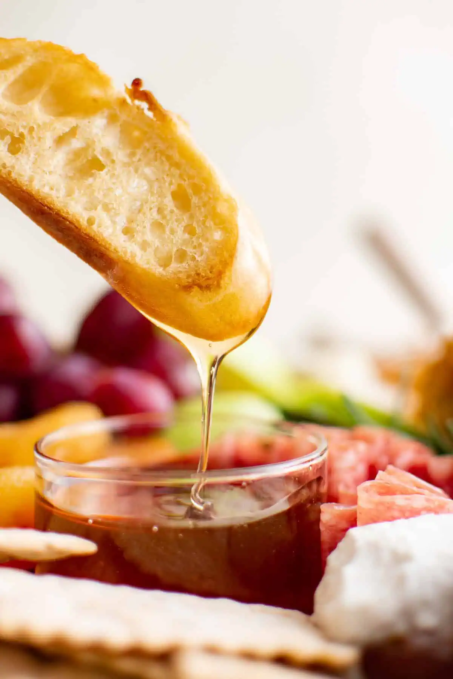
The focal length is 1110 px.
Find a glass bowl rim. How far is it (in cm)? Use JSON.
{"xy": [174, 472], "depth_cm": 21.3}
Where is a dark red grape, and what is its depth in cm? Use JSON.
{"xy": [130, 392], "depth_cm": 33.3}
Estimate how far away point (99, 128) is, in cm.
21.3
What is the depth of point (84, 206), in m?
0.215
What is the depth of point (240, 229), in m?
0.213
